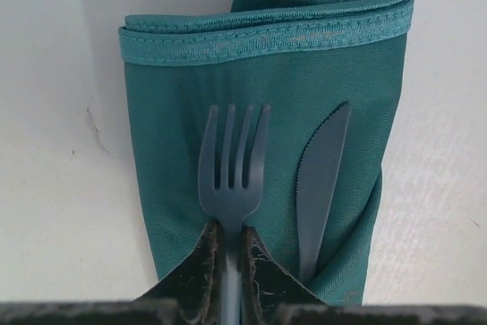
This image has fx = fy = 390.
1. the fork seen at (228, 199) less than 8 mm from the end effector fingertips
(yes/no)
no
